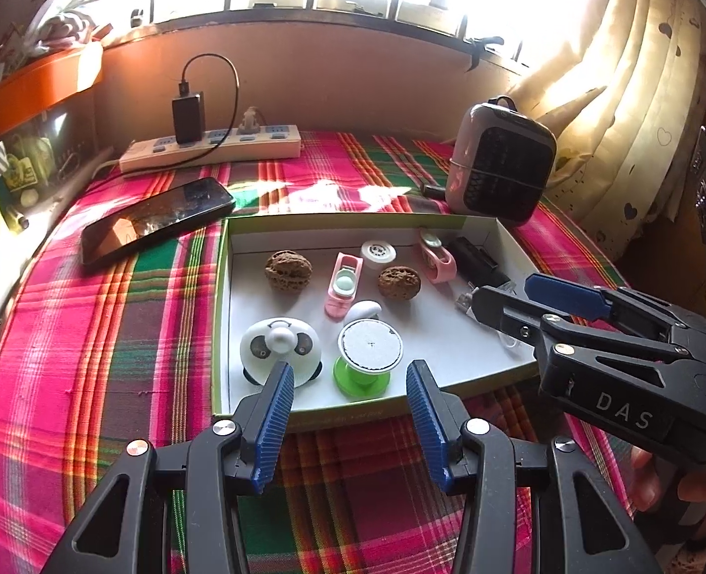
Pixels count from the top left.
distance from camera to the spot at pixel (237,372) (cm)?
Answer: 16.1 centimeters
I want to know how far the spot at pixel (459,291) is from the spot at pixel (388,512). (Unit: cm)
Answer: 17.3 centimeters
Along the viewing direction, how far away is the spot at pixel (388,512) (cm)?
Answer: 12.3 centimeters
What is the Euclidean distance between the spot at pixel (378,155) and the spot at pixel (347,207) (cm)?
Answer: 17.3 centimeters
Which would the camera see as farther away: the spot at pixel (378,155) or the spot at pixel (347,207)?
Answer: The spot at pixel (378,155)
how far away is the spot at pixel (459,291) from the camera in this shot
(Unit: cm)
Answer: 23.8 centimeters
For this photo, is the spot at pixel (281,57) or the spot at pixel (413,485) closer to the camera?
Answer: The spot at pixel (413,485)
